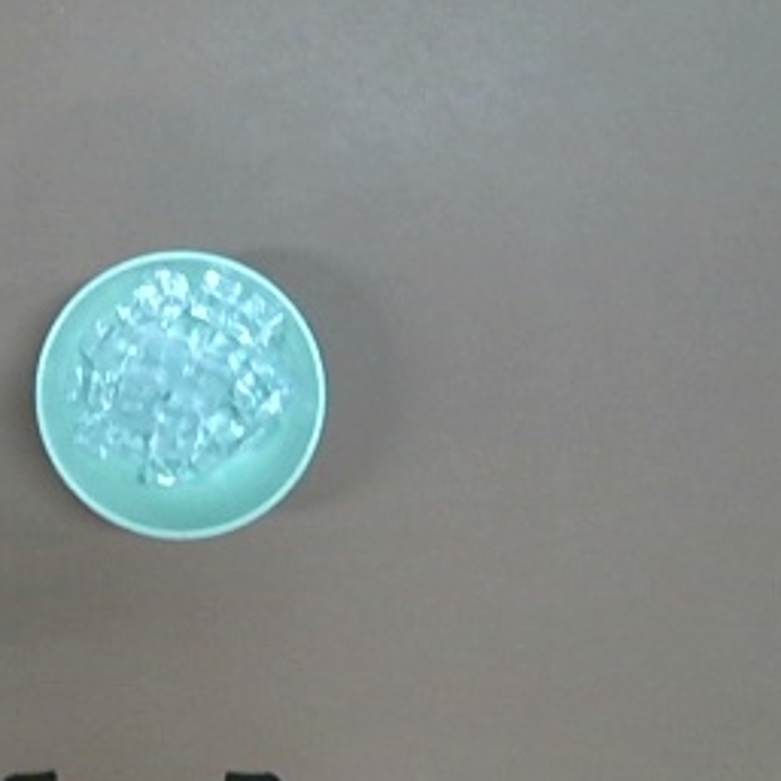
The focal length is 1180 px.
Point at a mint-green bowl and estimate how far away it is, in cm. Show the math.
Pixel: (220, 502)
Endpoints: (37, 396), (323, 396)
Size in the image = 323 - 37 = 286 px
Physical size ~ 13.5 cm
Depth = focal length * physical size / size in the image = 1180 * 13.5 / 286 = 55.7 cm
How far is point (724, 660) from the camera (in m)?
0.619
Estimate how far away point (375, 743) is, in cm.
62.7
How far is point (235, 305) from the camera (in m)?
0.557
